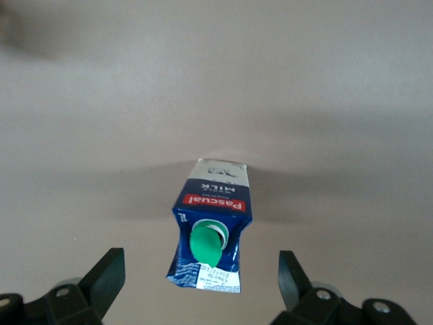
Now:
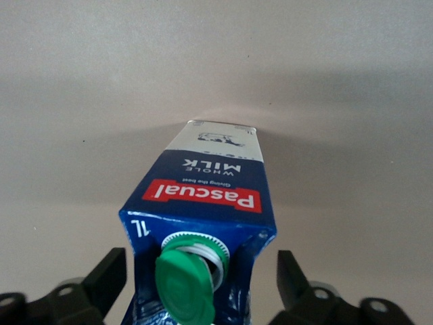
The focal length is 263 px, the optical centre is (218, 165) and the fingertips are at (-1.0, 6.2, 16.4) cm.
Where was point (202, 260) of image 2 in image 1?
[215, 231]
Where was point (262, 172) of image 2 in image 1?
[247, 192]
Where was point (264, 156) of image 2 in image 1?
[251, 184]
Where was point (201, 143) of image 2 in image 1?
[210, 175]
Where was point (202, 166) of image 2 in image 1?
[212, 188]
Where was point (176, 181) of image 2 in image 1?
[198, 195]
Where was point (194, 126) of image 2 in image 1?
[203, 162]
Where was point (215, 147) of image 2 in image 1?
[219, 177]
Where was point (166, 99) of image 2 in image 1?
[183, 143]
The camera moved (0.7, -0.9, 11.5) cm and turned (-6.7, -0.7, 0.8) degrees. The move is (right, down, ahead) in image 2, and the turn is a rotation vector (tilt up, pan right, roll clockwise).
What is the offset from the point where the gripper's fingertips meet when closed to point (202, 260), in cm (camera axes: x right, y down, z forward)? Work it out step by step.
In image 1: (215, 231)
Lens distortion: small
With the camera's turn undone = (215, 231) rotated by (6.7, 0.7, -0.8) degrees = (219, 199)
Disparity in y = 199 - 260 = -61 px
Pixels from centre = 199 - 165 = 34 px
Depth = (focal length × move down - pixels from centre × move ahead) / disparity = (263 × (-0.9) - 34 × 11.5) / (-61) = (-236.7 - 391) / (-61) = -627.7 / (-61) = 10.3 cm
Right of the camera = (x - centre x) × depth / focal length = (202 - 218) × 10.3 / 263 = -0.6 cm
Down from the camera = (y - centre y) × depth / focal length = (260 - 165) × 10.3 / 263 = 3.7 cm
From the fingertips = (right, down, depth) - fingertips = (-0.6, 3.7, 10.3) - (-1.0, 6.2, 16.4) = (0.4, -2.5, -6.1) cm
Is that point where the fingertips would close? no
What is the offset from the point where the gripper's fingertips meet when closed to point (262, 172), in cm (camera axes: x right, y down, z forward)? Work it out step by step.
In image 1: (247, 192)
Lens distortion: small, but there's too little parallax to triangulate reliably
Depth ≈ 17.4 cm
Right of the camera = (x - centre x) × depth / focal length = (262 - 218) × 17.4 / 263 = 2.9 cm
Down from the camera = (y - centre y) × depth / focal length = (172 - 165) × 17.4 / 263 = 0.5 cm
From the fingertips = (right, down, depth) - fingertips = (2.9, 0.5, 17.4) - (-1.0, 6.2, 16.4) = (3.9, -5.7, 1.0) cm
Is that point where the fingertips would close? no
